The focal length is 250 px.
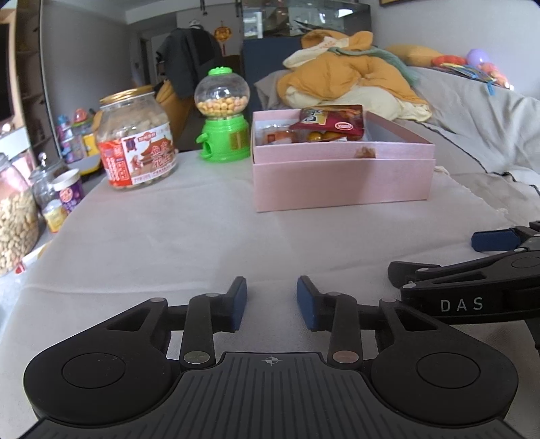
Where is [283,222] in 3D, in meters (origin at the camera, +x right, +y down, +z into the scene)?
(0.011, -0.001, 0.232)

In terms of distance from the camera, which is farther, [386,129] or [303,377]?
[386,129]

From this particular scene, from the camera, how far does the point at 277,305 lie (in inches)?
6.10

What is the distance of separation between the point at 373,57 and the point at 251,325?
1.355 m

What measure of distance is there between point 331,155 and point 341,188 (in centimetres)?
3.6

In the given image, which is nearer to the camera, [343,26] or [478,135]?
[478,135]

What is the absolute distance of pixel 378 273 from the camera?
0.171 metres

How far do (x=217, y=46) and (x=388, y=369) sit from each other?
1830 mm

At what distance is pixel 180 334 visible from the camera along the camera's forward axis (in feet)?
0.423

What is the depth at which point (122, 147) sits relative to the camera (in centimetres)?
28.4

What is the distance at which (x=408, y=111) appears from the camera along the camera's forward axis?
883mm

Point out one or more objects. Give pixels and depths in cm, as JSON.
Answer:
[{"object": "red packet", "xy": [332, 122], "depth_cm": 29.8}, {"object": "peanut jar", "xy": [135, 142], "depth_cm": 28.8}, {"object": "green candy dispenser", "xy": [223, 117], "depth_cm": 35.4}, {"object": "pink box", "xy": [341, 182], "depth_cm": 23.5}]

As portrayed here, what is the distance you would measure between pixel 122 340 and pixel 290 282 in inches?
4.92

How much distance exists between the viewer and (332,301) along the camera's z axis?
3.82 inches

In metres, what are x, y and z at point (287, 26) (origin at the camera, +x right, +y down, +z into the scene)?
(0.113, -1.413, 1.418)

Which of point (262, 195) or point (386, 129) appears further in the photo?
point (386, 129)

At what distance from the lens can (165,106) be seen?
4.377 feet

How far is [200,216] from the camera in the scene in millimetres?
249
